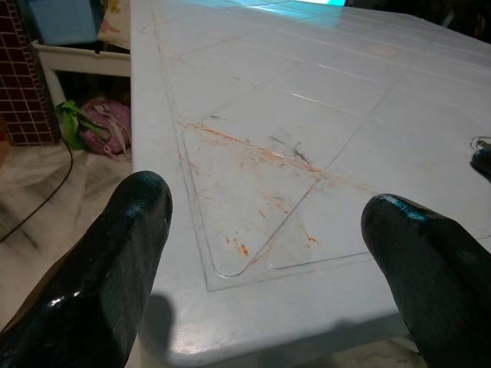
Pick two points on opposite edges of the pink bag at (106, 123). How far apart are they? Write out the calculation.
Physical size ≈ 22.1 cm
Opposite edges: (106, 97), (106, 154)
Size in the image = 154 - 97 = 57 px
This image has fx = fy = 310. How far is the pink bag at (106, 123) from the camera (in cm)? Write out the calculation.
Depth = focal length * physical size / size in the image = 310 * 22.1 / 57 = 120.2 cm
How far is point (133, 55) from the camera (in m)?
0.340
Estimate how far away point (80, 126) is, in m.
1.119
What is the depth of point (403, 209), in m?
0.086
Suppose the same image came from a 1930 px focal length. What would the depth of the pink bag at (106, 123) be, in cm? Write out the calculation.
Depth = focal length * physical size / size in the image = 1930 * 22.1 / 57 = 748.3 cm
